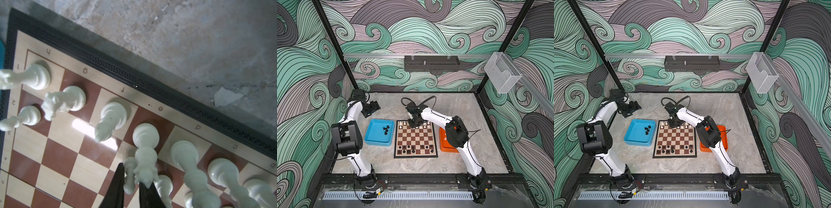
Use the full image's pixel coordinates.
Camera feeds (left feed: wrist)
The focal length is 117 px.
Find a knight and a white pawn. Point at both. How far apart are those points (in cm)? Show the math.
Knight: at (66, 100), depth ≈ 7.4 cm
White pawn: at (129, 162), depth ≈ 9.3 cm
Difference across the image ≈ 6.1 cm
Depth difference = 9.3 - 7.4 = 1.9 cm
Total distance = sqrt(difference across the image^2 + depth difference^2) = sqrt(6.1^2 + 1.9^2) = 6.4 cm
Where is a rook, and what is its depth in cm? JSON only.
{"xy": [37, 77], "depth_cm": 8.3}
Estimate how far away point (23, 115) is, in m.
0.092
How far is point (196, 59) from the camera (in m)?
0.090
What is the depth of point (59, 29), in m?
0.098
